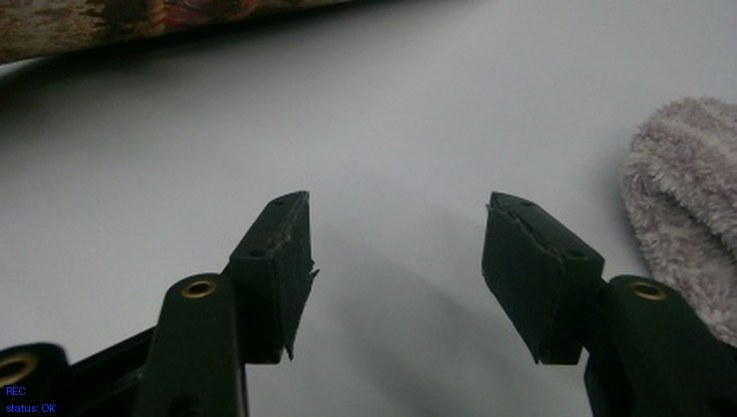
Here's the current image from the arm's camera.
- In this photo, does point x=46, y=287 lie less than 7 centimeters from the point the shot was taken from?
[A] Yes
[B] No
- [B]
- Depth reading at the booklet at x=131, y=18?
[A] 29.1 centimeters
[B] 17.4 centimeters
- [B]
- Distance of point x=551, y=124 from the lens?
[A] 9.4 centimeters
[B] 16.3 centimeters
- [B]
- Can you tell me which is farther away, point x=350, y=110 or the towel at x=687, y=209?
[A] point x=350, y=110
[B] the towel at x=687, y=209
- [A]
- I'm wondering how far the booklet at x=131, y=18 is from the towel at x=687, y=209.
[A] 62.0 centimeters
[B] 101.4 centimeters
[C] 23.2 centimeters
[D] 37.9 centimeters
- [C]
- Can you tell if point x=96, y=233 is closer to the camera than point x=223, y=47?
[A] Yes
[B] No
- [A]
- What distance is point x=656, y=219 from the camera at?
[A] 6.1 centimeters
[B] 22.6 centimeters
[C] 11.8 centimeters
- [C]
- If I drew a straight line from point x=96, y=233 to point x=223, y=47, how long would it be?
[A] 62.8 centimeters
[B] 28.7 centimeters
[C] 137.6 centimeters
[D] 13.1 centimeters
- [D]
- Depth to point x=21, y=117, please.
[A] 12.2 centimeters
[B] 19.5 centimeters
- [B]
